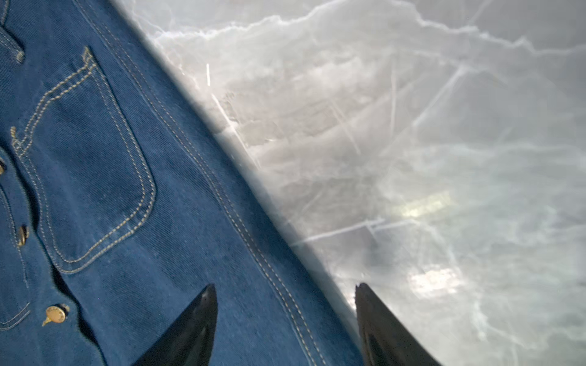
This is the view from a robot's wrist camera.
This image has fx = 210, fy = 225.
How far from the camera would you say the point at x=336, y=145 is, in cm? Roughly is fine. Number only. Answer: 11
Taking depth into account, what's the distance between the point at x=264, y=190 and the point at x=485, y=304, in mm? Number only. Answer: 119
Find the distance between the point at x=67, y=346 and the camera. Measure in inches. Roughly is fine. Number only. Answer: 7
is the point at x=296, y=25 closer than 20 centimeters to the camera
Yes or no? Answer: yes
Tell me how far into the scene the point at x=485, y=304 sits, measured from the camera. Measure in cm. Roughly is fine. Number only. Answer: 9
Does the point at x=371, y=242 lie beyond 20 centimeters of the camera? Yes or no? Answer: no
